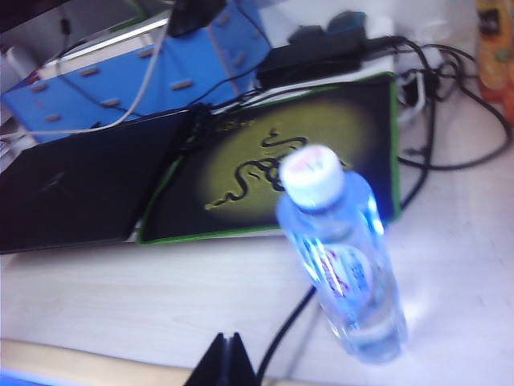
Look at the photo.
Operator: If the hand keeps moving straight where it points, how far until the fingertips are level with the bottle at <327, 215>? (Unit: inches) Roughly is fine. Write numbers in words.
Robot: four inches
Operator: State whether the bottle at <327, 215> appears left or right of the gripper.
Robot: right
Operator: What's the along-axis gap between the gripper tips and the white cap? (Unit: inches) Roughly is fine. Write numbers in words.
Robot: four inches
